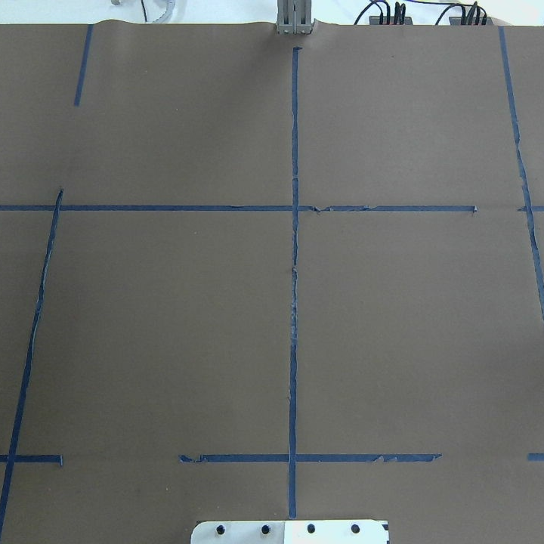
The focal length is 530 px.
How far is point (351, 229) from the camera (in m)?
0.89
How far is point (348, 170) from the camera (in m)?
0.93
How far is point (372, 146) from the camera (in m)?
0.94
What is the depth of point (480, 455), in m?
0.76
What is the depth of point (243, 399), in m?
0.79
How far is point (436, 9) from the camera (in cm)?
118.4
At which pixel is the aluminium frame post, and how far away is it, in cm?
(293, 17), 99.2 cm
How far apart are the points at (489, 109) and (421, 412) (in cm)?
56.6
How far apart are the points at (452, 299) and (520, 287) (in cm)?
11.3
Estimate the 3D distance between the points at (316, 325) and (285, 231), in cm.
16.9
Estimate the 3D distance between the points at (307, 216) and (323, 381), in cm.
27.7
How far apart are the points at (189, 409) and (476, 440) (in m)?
0.42
